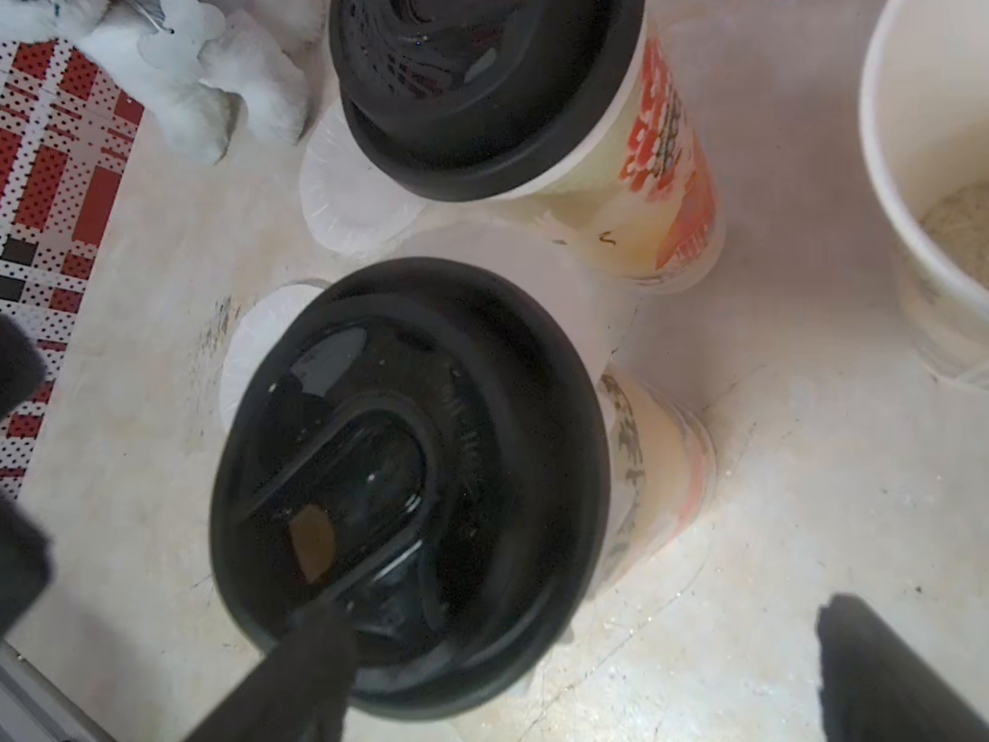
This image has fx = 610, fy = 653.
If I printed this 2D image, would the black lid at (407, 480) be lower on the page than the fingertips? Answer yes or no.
No
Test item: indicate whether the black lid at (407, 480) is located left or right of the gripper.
Left
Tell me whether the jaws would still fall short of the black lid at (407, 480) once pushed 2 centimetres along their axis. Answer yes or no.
Yes
